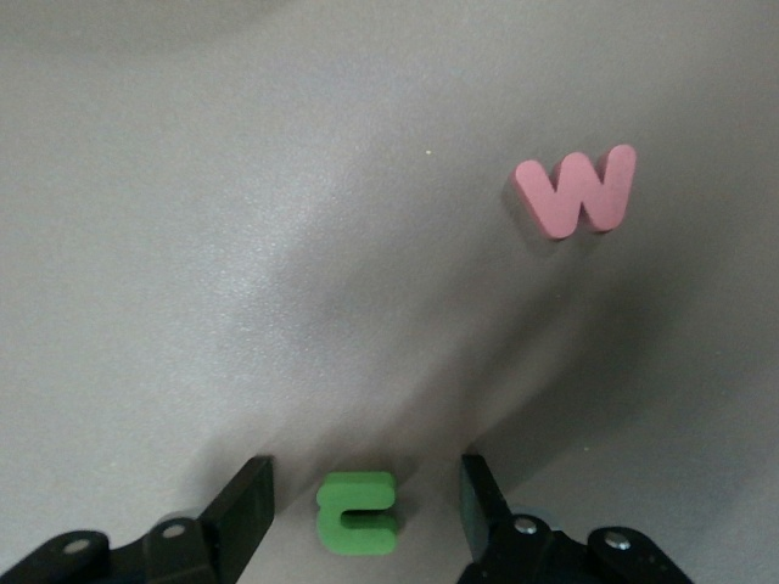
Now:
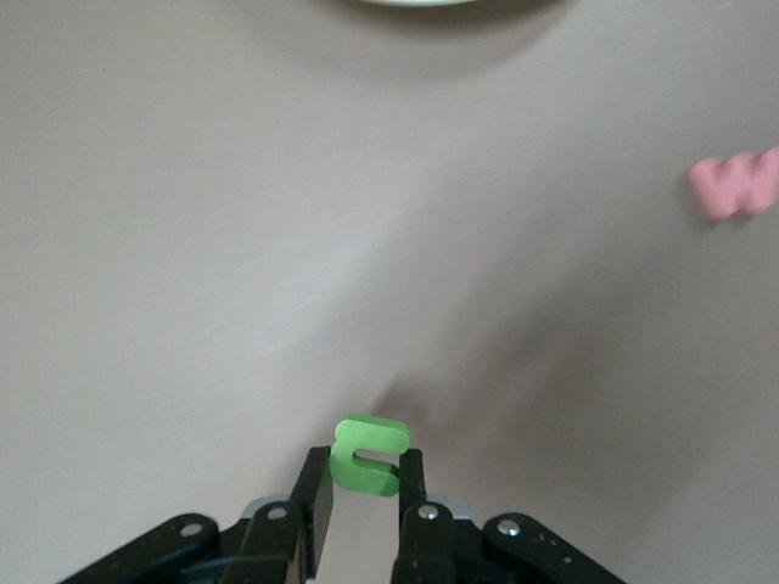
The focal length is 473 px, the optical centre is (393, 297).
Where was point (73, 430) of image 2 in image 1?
out of view
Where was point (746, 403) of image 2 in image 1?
[600, 480]
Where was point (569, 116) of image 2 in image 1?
[353, 99]
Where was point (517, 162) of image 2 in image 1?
[285, 165]
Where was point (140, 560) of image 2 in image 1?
on the gripper
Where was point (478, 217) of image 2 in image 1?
[235, 242]
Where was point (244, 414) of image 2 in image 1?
out of view
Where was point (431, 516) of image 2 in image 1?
on the gripper
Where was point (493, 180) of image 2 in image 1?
[253, 191]
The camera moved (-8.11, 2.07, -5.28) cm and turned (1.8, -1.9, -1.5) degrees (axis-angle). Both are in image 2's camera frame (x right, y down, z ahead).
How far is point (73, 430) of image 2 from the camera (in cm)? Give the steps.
In image 1: out of view, so can't triangulate
Estimated depth ≈ 21.0 cm
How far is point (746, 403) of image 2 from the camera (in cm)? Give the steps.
In image 1: (600, 480)
Lens distortion: small
Corrected for the turn = (600, 480) rotated by (-1.8, 1.9, 1.5) degrees = (617, 506)
Disparity in x = 617 - 746 = -129 px
Pixels from centre = 617 - 393 = 224 px
Depth = (focal length × move right - pixels from centre × move ahead) / disparity = (473 × (-8.11) - 224 × (-5.28)) / (-129) = (-3836.03 - (-1182.72)) / (-129) = -2653.31 / (-129) = 20.6 cm
